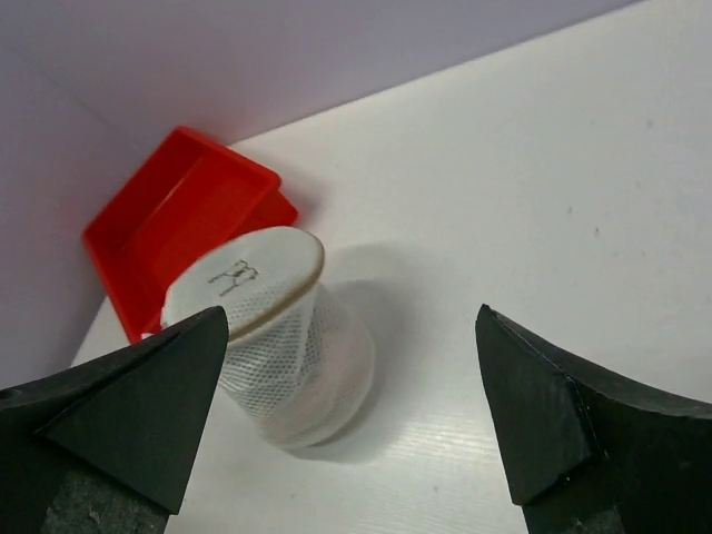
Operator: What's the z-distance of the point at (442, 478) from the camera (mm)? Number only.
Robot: 357
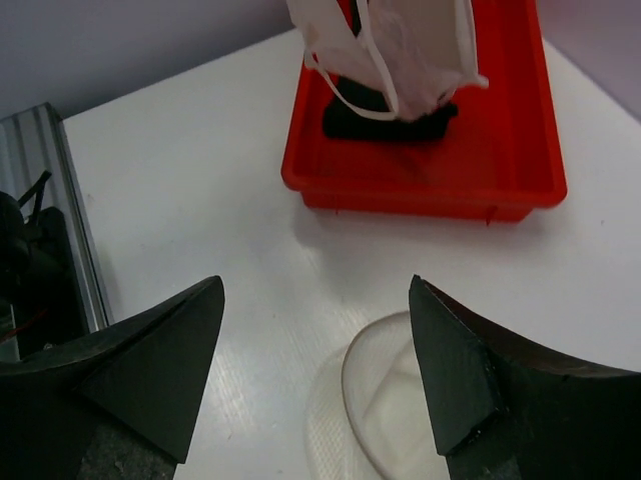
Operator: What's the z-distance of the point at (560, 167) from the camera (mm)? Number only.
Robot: 401
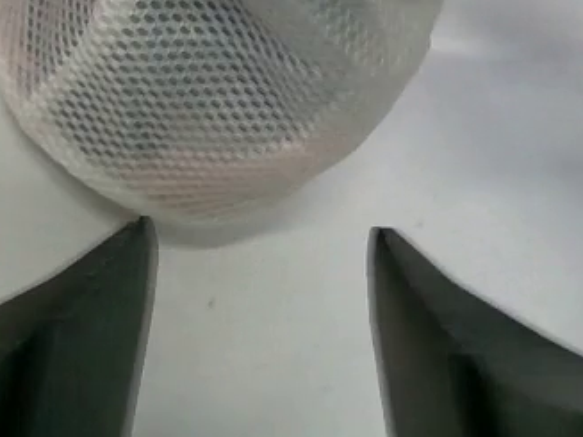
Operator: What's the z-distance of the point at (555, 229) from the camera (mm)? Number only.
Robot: 489
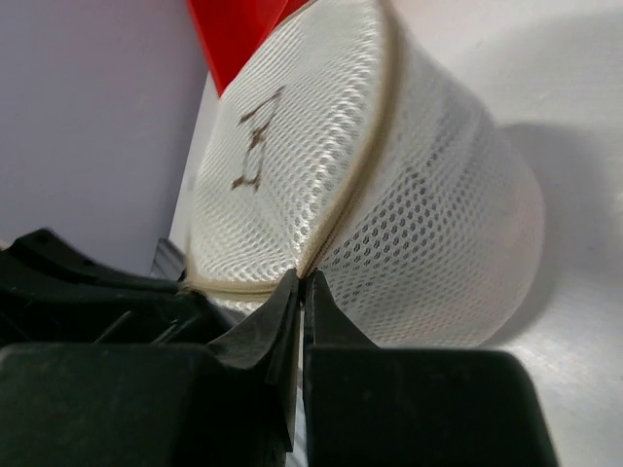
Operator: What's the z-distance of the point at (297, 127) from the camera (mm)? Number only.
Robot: 163
